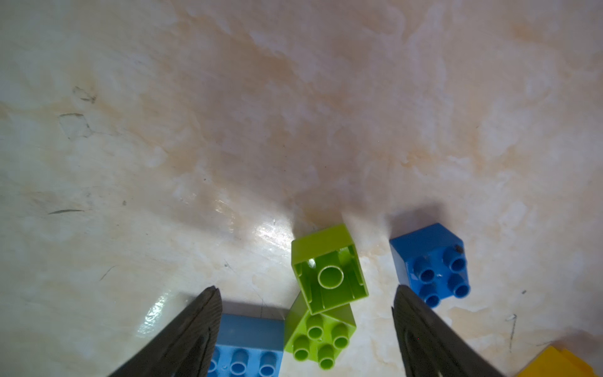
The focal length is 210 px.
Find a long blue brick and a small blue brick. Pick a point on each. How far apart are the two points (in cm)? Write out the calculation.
Long blue brick: pixel (248, 349), depth ~ 11.9 cm
Small blue brick: pixel (431, 264), depth ~ 11.1 cm
Offset across the image ~ 11.0 cm
Depth offset = 11.9 - 11.1 = 0.8 cm
Total distance = sqrt(offset across the image**2 + depth offset**2) = sqrt(11.0**2 + 0.8**2) = 11.0 cm
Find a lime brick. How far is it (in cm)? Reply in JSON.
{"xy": [329, 271], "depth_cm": 11.1}
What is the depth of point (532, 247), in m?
0.136
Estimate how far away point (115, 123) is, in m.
0.101
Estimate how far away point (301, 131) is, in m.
0.107
